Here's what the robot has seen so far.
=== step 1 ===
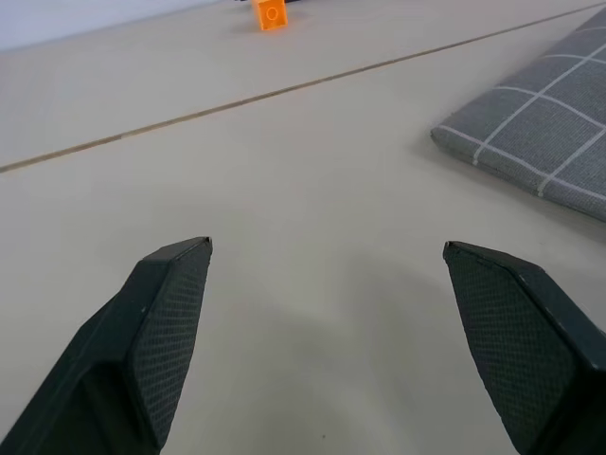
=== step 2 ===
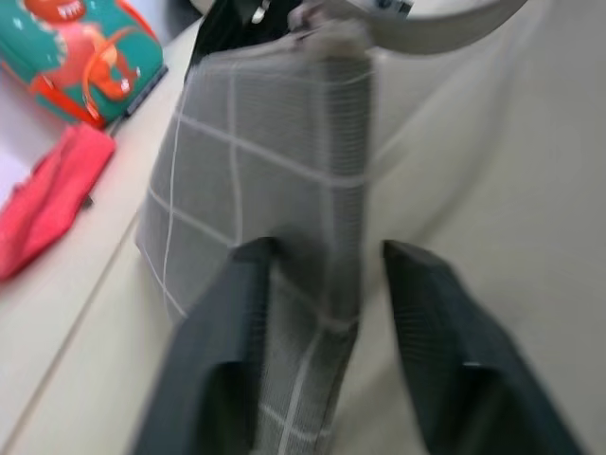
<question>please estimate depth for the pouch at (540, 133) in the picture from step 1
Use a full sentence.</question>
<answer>The pouch at (540, 133) in the picture from step 1 lies at roughly 17.8 cm from the camera.</answer>
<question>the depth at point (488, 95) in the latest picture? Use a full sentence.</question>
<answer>The camera sees point (488, 95) in the latest picture at a depth of 16.0 cm.</answer>
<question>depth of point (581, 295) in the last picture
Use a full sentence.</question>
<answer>Measured from the camera, point (581, 295) in the last picture is 9.7 cm away.</answer>
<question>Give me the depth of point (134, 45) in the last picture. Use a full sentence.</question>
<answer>The distance from the camera to point (134, 45) in the last picture is 66.0 cm.</answer>
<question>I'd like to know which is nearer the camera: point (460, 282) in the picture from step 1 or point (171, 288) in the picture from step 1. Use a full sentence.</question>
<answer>Between point (171, 288) in the picture from step 1 and point (460, 282) in the picture from step 1, the nearer to the camera turns out to be point (171, 288) in the picture from step 1.</answer>
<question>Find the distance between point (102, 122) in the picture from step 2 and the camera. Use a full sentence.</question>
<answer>From where the picture was taken, point (102, 122) in the picture from step 2 is about 63.0 cm away.</answer>
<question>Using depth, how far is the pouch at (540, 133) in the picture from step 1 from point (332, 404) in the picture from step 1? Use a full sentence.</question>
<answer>The segment joining the pouch at (540, 133) in the picture from step 1 and point (332, 404) in the picture from step 1 has a length of 16.5 cm.</answer>
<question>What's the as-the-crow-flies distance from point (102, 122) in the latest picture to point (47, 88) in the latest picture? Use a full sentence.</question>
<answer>The segment joining point (102, 122) in the latest picture and point (47, 88) in the latest picture has a length of 9.0 cm.</answer>
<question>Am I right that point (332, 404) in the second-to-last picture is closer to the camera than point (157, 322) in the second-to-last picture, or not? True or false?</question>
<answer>False.</answer>
